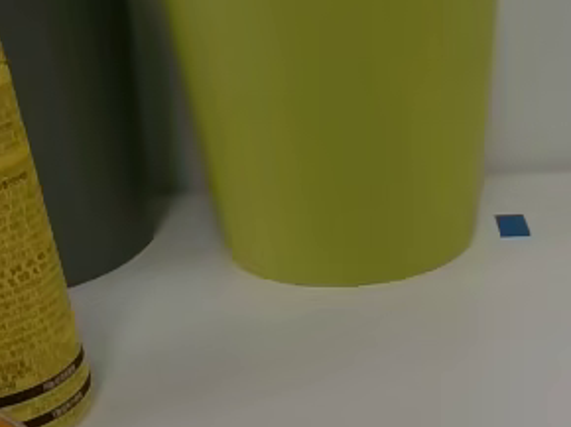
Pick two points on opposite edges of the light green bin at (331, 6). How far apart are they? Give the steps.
Physical span ≈ 16.8 cm
Edge pixels: (174, 37), (493, 37)
Span in pixels = 493 - 174 = 319 px
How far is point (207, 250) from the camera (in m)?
0.486
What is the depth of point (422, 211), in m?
0.421
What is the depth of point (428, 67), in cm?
38.2
